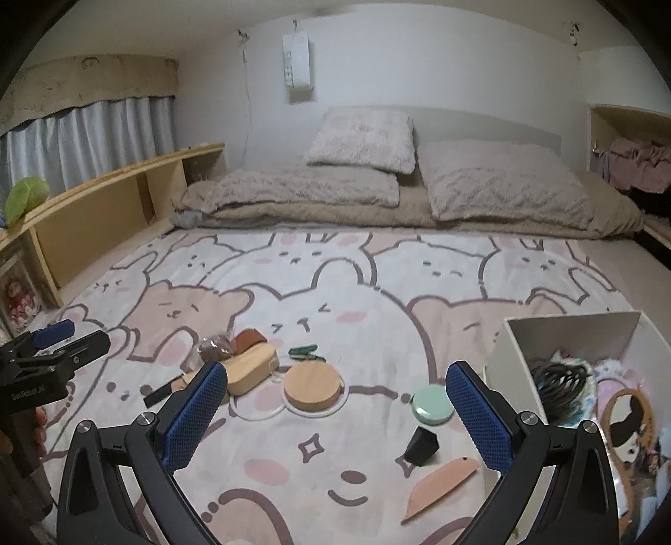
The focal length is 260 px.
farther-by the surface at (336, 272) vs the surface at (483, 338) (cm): 19.2
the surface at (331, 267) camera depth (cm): 54.8
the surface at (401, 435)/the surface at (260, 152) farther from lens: surface at (260, 152)
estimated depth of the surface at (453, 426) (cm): 23.3
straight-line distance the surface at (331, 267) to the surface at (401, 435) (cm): 38.0
